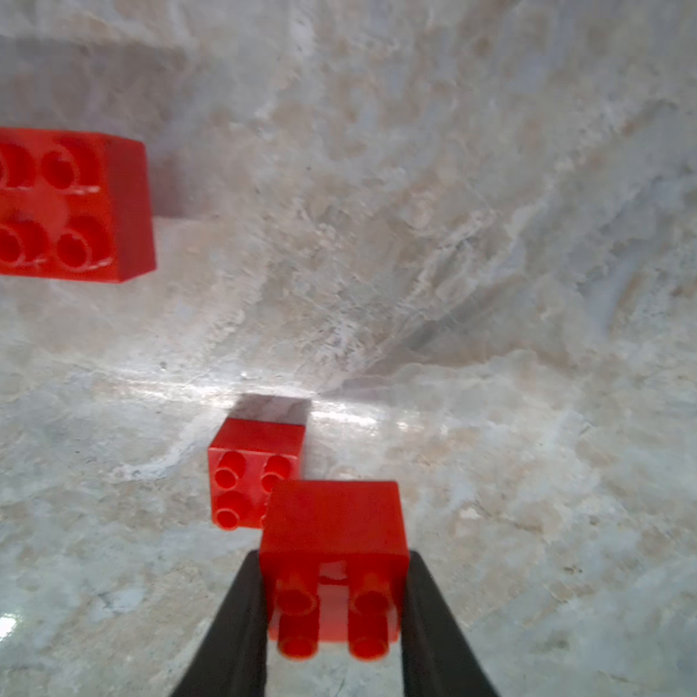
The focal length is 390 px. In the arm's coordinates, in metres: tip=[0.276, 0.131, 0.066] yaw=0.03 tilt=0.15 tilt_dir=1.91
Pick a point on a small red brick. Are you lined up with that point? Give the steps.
Small red brick: pixel (334, 524)
Going straight down, the gripper lands at: (347, 572)
Offset right in the picture: about -0.002 m
Offset up in the picture: about 0.017 m
Picture right, in the arm's axes = (cos(yaw), sin(yaw)) = (cos(0.03), sin(0.03)) = (1.000, 0.030)
Picture up, in the arm's axes = (-sin(yaw), cos(yaw)) = (-0.030, 1.000)
Move = offset right * picture right + offset up * picture up = -0.002 * (1.000, 0.030) + 0.017 * (-0.030, 1.000) = (-0.003, 0.017) m
Target = tip + move = (0.276, 0.131) + (-0.003, 0.017) = (0.273, 0.148) m
Distance to move = sqrt((-0.003)^2 + 0.017^2) = 0.017 m
Lined up (within 0.02 m)? 0.017 < 0.02, so yes
